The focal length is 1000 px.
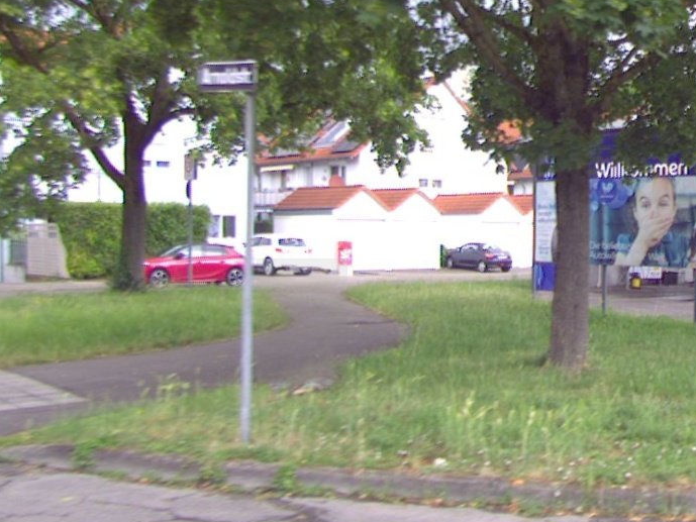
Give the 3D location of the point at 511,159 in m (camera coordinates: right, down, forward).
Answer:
(1.59, -0.97, 9.74)

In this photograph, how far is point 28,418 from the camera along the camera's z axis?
911 centimetres

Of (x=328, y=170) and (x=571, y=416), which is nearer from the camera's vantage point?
(x=571, y=416)

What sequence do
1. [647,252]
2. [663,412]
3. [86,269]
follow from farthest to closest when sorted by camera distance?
[86,269] > [647,252] > [663,412]

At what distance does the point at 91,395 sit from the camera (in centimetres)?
978

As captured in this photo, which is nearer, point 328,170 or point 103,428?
point 103,428

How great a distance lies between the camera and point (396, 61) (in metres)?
13.1

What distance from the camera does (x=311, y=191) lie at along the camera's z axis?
4985 cm

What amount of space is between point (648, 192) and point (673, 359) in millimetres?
6665

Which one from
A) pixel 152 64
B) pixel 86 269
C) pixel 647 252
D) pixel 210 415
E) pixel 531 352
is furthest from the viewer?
pixel 86 269

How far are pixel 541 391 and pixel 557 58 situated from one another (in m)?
3.06

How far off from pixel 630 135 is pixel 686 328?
3488 mm

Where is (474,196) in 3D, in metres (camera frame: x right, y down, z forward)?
(6.66, -3.29, 52.65)

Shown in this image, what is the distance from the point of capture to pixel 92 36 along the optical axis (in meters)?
18.3

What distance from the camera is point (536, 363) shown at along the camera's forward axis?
385 inches

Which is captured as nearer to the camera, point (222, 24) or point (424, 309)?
point (222, 24)

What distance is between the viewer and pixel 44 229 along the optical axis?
38.3 metres

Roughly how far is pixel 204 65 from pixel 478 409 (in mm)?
3066

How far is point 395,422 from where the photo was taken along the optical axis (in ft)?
25.1

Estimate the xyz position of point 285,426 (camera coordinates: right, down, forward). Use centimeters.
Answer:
(-41, 115, 750)

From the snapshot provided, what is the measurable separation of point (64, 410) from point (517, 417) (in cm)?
359

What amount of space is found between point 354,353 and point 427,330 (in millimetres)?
1533

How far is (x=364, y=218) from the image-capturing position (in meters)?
47.5
